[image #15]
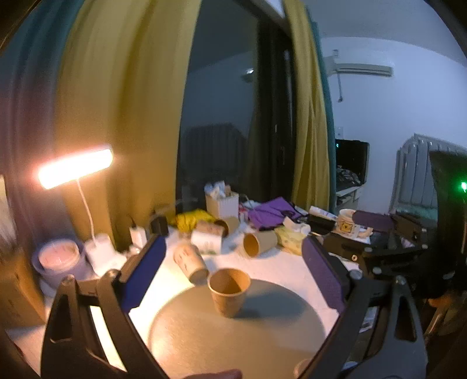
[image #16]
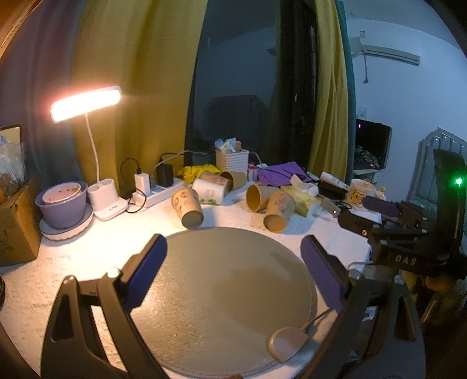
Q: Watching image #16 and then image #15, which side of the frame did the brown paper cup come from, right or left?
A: Left.
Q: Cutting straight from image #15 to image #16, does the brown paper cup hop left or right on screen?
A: Left.
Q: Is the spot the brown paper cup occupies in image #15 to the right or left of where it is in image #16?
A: Right.
